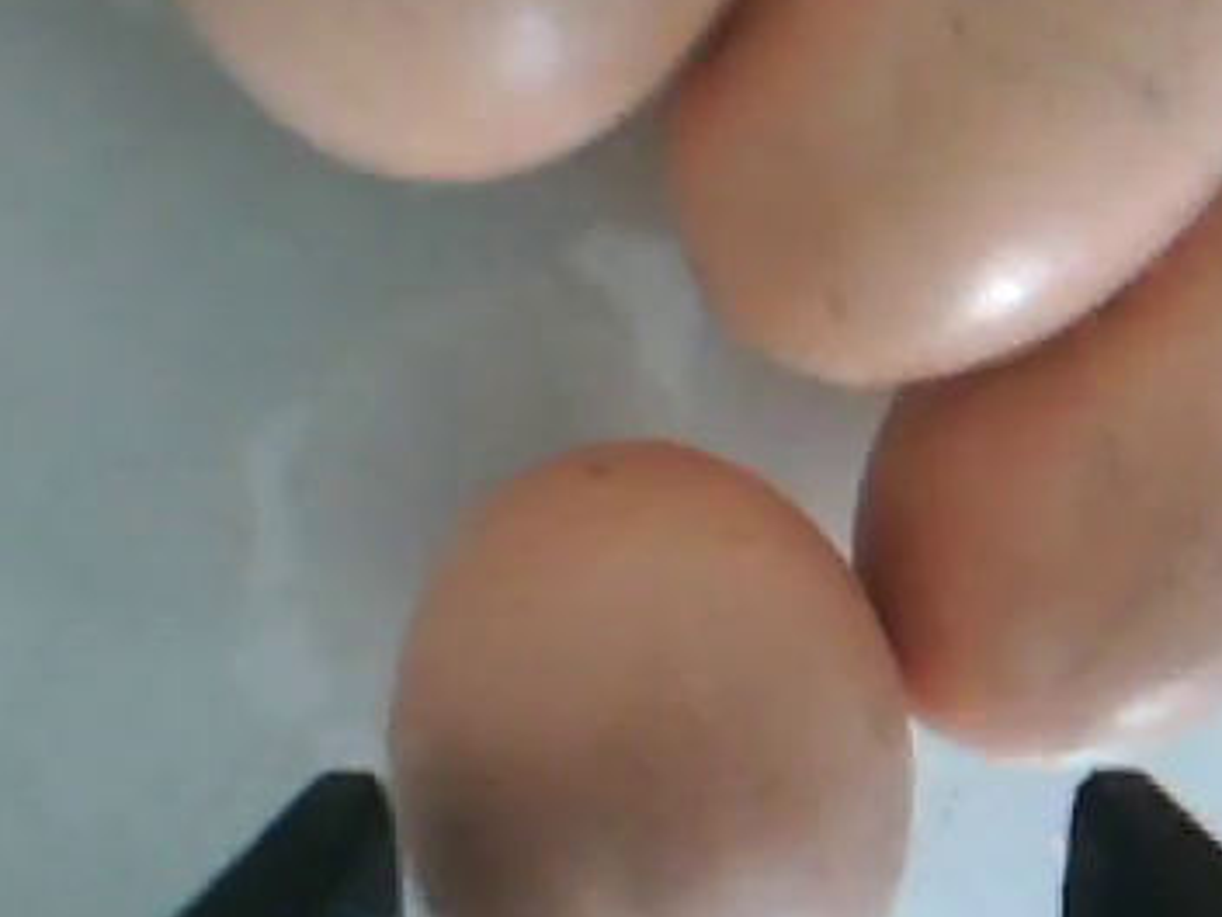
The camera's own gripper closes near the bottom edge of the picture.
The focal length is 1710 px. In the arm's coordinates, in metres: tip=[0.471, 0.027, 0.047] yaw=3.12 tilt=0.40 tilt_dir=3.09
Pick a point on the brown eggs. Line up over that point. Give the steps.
Brown eggs: at (657, 748)
Going straight down, the gripper lands at: (728, 859)
Error right in the picture ≈ -0.003 m
Error up in the picture ≈ 0.008 m
Picture right, in the arm's axes = (cos(yaw), sin(yaw)) = (cos(3.12), sin(3.12)) = (-1.000, 0.022)
Picture up, in the arm's axes = (-sin(yaw), cos(yaw)) = (-0.022, -1.000)
Move = error right × picture right + error up × picture up = -0.003 × (-1.000, 0.022) + 0.008 × (-0.022, -1.000) = (0.003, -0.008) m
Goal = tip + move = (0.471, 0.027) + (0.003, -0.008) = (0.474, 0.019) m
Length of the move = √(0.003² + (-0.008)²) = 0.009 m
Lined up before moving (within 0.02 m)? 0.009 < 0.02, so yes
